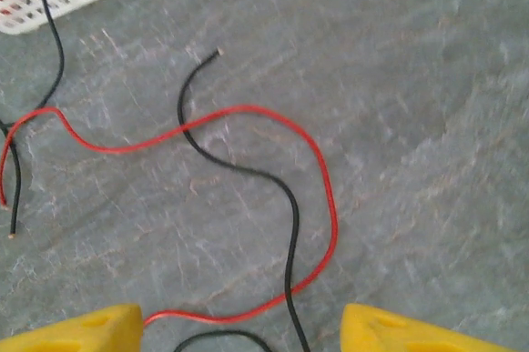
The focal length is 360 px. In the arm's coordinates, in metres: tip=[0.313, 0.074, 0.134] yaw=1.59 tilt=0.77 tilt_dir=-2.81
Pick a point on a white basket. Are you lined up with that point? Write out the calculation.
White basket: at (2, 1)
Spot straight below the gripper: (299, 301)
Error right in the image ≈ -0.197 m
Error up in the image ≈ 0.205 m
Image right, in the arm's axes = (cos(yaw), sin(yaw)) = (cos(1.59), sin(1.59)) = (-0.019, 1.000)
Image up, in the arm's axes = (-sin(yaw), cos(yaw)) = (-1.000, -0.019)
Move = error right × image right + error up × image up = -0.197 × (-0.019, 1.000) + 0.205 × (-1.000, -0.019) = (-0.201, -0.201) m
Target = tip + move = (0.313, 0.074) + (-0.201, -0.201) = (0.112, -0.127) m
Distance to move = √((-0.201)² + (-0.201)²) = 0.284 m
Lined up (within 0.02 m)? 0.284 ≥ 0.02, so no
